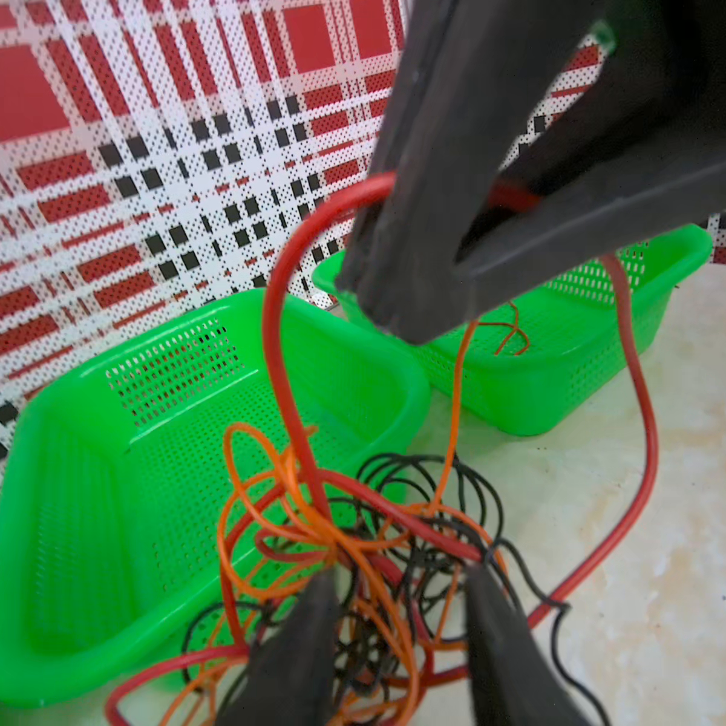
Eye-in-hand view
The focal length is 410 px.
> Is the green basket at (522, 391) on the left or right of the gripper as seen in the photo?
right
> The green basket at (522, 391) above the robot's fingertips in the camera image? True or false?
true
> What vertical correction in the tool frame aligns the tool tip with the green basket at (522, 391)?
down: 65 millimetres
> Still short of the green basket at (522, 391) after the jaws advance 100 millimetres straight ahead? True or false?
true
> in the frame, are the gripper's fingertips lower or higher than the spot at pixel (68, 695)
higher
